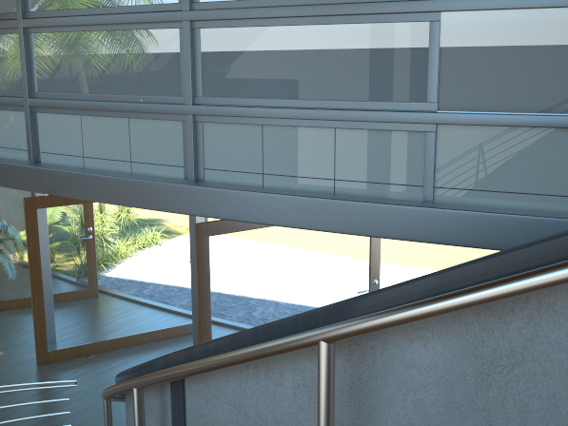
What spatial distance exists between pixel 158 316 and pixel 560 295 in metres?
9.11

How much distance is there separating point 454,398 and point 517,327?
228mm

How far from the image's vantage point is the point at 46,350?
379 inches

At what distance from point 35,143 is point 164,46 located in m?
2.40

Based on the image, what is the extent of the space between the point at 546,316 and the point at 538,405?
0.18 m

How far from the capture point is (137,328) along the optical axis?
10.2 metres

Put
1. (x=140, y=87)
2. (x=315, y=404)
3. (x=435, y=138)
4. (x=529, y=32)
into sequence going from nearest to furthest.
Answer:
(x=315, y=404) < (x=529, y=32) < (x=435, y=138) < (x=140, y=87)

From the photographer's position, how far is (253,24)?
7.73 meters

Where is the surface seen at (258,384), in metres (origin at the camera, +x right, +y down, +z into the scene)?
(-0.07, 0.47, 2.29)

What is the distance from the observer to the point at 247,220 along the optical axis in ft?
25.6

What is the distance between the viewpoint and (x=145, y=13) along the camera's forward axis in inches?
329

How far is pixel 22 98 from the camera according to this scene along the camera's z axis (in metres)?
9.74

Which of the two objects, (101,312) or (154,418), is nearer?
(154,418)

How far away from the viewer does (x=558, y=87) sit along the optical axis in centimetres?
659

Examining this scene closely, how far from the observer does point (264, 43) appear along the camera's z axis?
7726mm

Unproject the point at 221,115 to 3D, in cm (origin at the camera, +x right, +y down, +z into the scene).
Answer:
(-60, -92, 804)

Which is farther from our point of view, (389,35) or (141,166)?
(141,166)

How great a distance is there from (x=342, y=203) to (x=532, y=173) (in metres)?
1.54

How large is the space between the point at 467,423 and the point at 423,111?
551 centimetres

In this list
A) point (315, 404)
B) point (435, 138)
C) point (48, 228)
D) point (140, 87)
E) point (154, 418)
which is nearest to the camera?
point (315, 404)

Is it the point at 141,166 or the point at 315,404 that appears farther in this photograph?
the point at 141,166

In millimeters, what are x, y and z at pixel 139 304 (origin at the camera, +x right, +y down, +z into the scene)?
(-1770, 1123, 10201)

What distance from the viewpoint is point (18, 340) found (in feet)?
34.1
